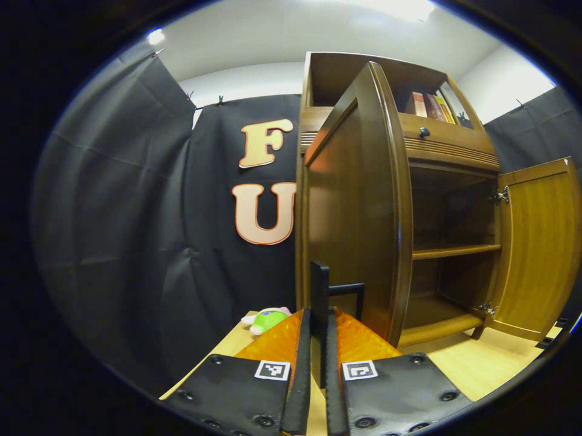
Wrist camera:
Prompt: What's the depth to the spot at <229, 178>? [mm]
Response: 922

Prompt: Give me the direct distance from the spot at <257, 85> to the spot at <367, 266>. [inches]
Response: 57.9

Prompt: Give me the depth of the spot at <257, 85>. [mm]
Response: 1055

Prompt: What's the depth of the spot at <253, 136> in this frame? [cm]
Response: 92.7

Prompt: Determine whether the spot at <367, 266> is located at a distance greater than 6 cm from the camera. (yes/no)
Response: Yes

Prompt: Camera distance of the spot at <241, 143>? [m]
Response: 0.931

